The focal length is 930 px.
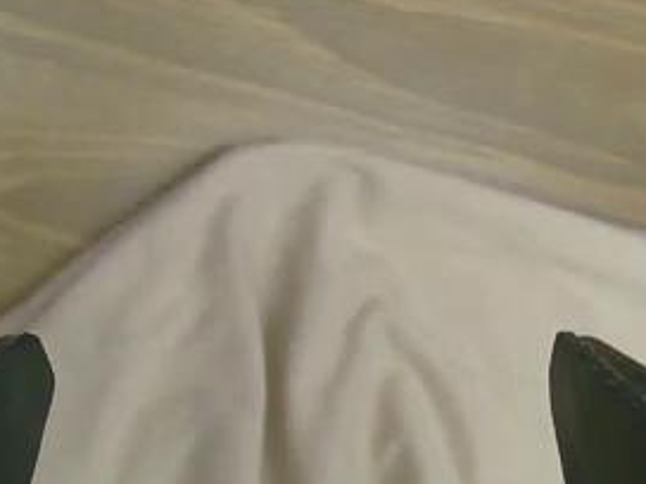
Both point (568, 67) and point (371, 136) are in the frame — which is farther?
point (568, 67)

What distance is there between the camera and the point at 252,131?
0.970ft

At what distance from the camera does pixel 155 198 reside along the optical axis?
0.937 feet

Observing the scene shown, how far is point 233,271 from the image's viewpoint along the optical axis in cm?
29.6

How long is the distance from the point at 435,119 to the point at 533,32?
0.051 meters

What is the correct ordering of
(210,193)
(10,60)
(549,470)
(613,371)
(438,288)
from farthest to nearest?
(549,470)
(438,288)
(210,193)
(10,60)
(613,371)

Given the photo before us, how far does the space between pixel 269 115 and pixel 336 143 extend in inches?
0.96

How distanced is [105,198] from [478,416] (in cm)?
15.3

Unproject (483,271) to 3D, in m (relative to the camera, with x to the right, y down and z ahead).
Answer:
(0.057, 0.011, 0.330)

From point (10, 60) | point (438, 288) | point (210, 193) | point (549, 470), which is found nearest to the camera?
point (10, 60)

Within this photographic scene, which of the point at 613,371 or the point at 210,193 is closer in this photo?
the point at 613,371

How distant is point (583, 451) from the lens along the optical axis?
13.4 centimetres

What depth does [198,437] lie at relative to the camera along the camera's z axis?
295 millimetres

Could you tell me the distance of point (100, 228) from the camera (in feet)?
0.918

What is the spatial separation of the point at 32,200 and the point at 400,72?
4.98 inches

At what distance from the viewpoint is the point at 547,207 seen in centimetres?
33.9

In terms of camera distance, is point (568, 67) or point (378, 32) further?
point (568, 67)

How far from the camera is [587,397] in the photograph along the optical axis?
133 mm

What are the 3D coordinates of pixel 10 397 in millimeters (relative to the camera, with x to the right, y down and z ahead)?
(-45, 23, 135)

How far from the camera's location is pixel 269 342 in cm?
30.2

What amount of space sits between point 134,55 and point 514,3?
5.37 inches

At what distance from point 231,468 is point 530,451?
0.379 ft

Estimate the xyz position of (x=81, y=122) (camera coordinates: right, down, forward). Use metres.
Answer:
(-0.071, -0.035, 0.276)
